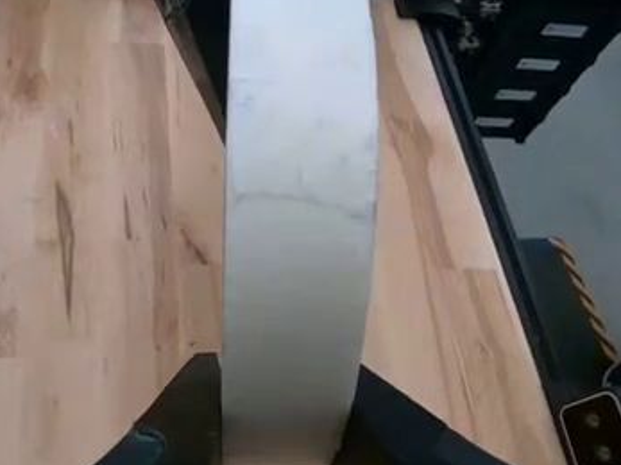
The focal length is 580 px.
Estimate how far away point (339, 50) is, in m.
0.07
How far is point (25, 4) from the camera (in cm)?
46.9
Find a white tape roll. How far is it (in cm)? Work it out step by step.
Pixel: (303, 58)
Edge pixels: (225, 211), (372, 214)
Size in pixels = sqrt((372 - 225)^2 + (214 - 211)^2) = 147 px
Actual size: about 1.7 cm
Depth = focal length * actual size / size in pixels = 580 * 1.7 / 147 = 6.7 cm
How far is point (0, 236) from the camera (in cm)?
36.7
